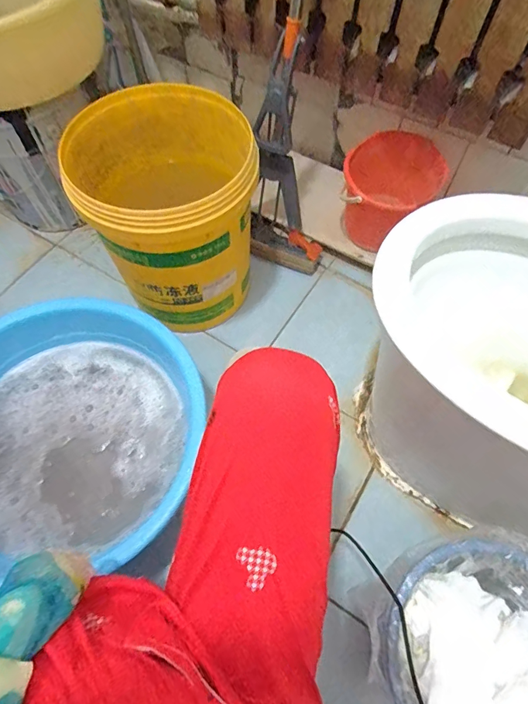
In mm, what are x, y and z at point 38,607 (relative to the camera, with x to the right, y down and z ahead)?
(-161, 182, 298)

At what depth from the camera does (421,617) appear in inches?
20.73

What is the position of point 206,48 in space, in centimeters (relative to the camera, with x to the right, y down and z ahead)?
(-13.5, -71.2, 98.1)

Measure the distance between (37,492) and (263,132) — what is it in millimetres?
747

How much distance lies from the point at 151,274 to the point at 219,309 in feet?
0.59

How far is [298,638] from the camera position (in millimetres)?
353

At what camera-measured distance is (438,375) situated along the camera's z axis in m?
0.49

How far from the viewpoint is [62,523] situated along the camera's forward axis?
2.121 ft

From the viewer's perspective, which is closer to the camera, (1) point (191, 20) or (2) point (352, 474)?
(2) point (352, 474)

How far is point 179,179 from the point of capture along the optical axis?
827mm

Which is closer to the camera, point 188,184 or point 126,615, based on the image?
point 126,615

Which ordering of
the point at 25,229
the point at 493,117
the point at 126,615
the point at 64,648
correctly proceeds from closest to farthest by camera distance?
the point at 64,648 → the point at 126,615 → the point at 493,117 → the point at 25,229

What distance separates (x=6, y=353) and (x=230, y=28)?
799 millimetres

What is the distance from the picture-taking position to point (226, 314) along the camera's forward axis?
0.92 metres

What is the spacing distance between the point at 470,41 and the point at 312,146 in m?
0.45

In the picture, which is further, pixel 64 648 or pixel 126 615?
pixel 126 615

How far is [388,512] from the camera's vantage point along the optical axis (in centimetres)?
74.0

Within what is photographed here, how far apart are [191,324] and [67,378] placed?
0.27 m

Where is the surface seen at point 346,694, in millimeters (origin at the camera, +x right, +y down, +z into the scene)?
(120, 495, 603)

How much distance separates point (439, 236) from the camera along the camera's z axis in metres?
0.55

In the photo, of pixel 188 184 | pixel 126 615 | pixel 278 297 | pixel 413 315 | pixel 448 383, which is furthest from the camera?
pixel 278 297

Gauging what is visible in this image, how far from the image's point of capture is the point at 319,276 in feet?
3.19

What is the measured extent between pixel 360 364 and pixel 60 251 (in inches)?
29.91
